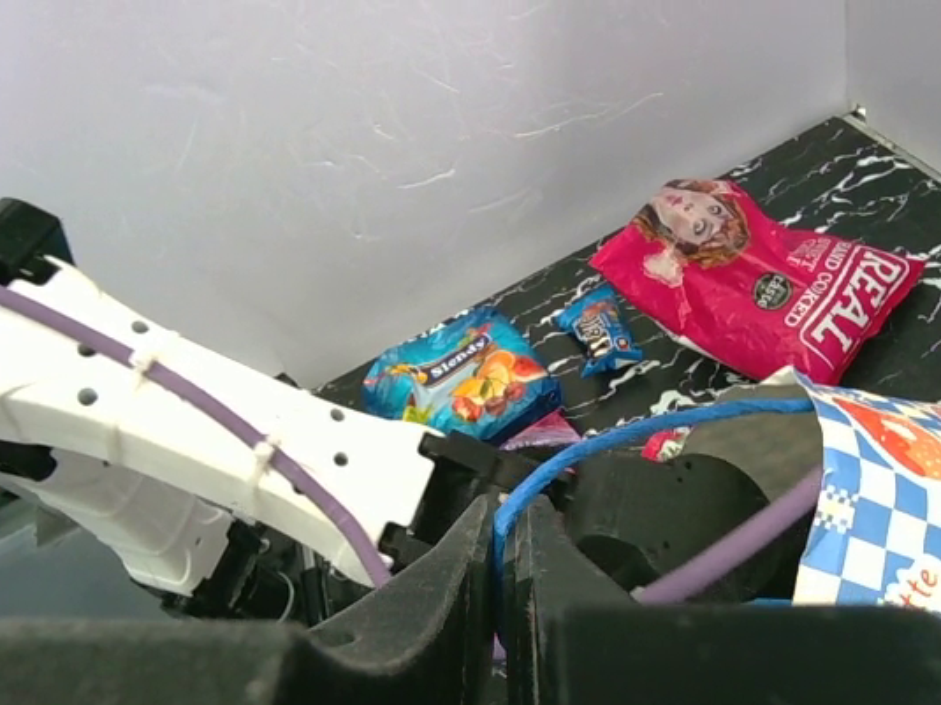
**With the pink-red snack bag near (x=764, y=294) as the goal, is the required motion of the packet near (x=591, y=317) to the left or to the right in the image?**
Right.

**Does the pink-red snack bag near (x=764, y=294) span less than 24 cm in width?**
Yes.

